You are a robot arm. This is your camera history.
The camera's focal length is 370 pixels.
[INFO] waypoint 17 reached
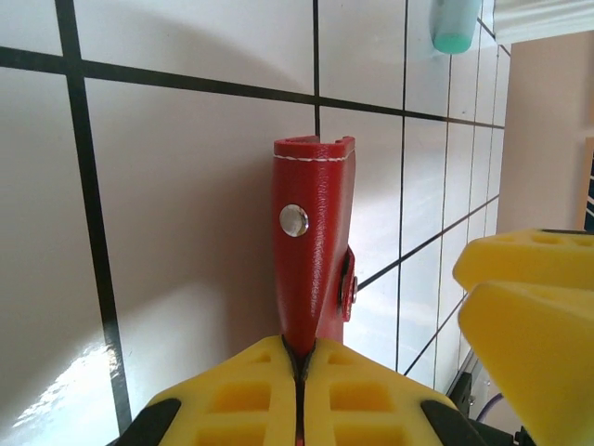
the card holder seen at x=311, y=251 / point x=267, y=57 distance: 9 cm
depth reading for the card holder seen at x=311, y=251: 8 cm
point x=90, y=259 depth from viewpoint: 9 cm
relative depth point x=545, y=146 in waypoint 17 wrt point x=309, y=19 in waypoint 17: 41 cm
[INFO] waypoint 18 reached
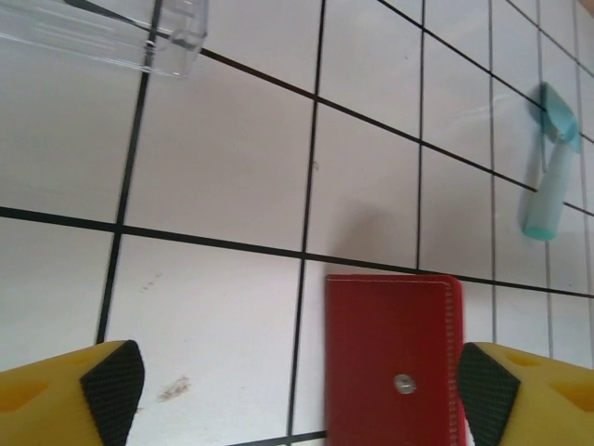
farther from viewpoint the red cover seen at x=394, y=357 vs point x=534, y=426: the red cover seen at x=394, y=357
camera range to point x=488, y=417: 8 cm
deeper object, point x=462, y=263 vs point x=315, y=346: point x=462, y=263
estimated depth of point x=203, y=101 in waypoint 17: 11 cm
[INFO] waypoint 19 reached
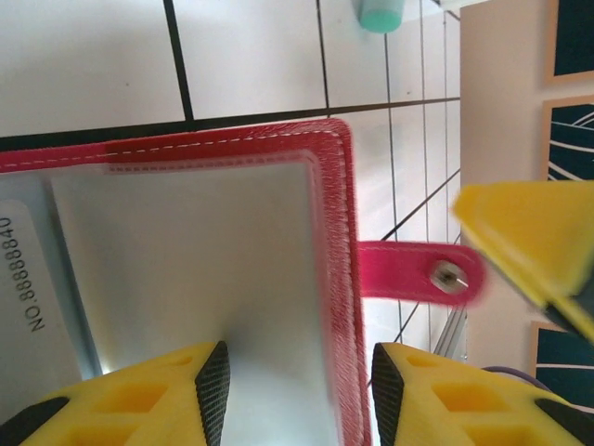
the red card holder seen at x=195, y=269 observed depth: 9 cm
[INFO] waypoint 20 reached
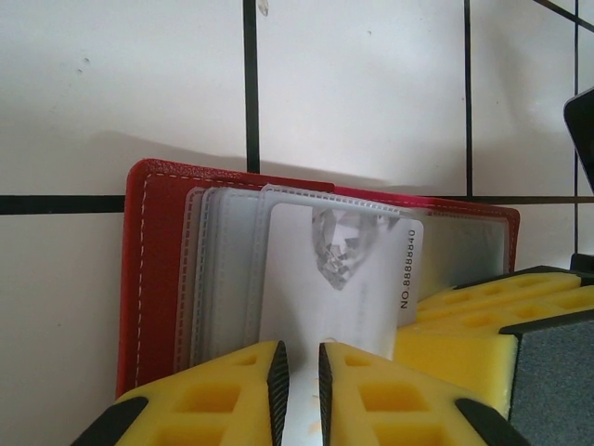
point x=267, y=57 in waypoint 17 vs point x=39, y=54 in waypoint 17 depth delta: 6 cm
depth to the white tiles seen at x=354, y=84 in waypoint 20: 12 cm
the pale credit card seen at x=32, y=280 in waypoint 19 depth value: 9 cm
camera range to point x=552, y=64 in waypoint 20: 19 cm
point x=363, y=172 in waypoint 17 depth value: 20 cm
